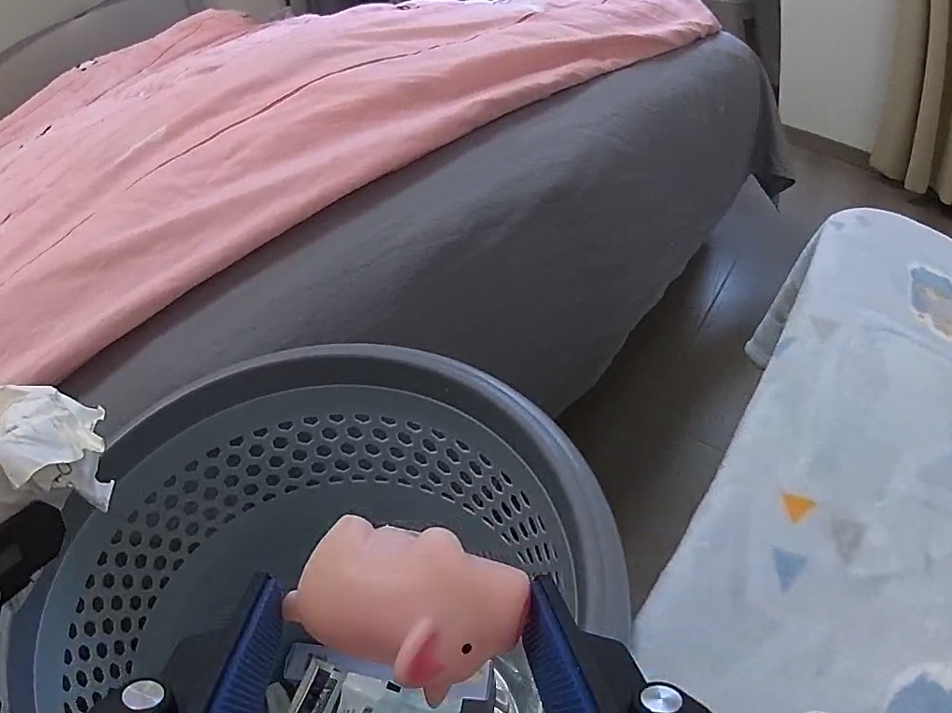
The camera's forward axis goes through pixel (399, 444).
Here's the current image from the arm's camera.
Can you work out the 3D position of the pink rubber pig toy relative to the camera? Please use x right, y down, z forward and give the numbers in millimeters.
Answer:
-3, 28, 105
